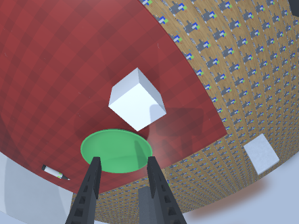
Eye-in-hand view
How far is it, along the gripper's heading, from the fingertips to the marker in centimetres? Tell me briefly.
Around 18.6 centimetres forward.

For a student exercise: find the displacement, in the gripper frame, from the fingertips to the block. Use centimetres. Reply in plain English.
1.7 centimetres to the right, 2.4 centimetres up and 8.3 centimetres forward, relative to the hand.

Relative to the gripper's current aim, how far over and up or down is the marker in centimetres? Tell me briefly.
Shift it 21.9 centimetres to the left and 23.0 centimetres down.

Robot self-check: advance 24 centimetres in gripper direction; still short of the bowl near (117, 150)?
no

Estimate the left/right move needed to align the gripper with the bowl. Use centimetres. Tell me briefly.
Probably 1.9 centimetres to the left.

